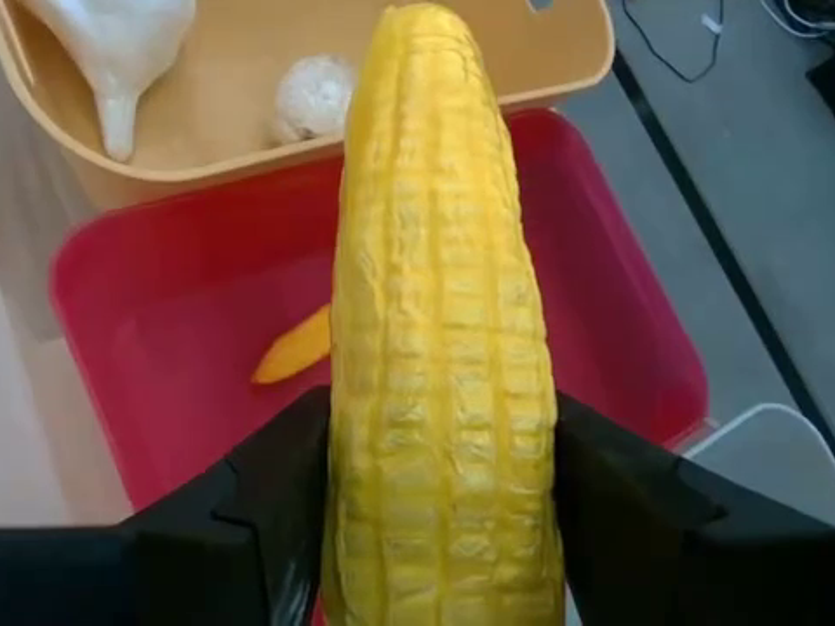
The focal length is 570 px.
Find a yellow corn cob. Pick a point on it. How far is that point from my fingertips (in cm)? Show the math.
Where the fingertips would meet: at (435, 412), depth ~ 10.9 cm
Yellow corn cob: at (439, 550), depth ~ 7.7 cm
Forward = object depth - fingertip depth = 7.7 - 10.9 = -3.2 cm
Right of the fingertips ~ -0.2 cm
Down from the fingertips ~ 1.4 cm
Distance = sqrt(forward**2 + right**2 + down**2) = sqrt((-3.2)**2 + (-0.2)**2 + 1.4**2) = 3.5 cm
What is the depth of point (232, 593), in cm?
5.3
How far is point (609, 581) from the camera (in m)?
0.075
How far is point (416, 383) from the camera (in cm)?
8.0
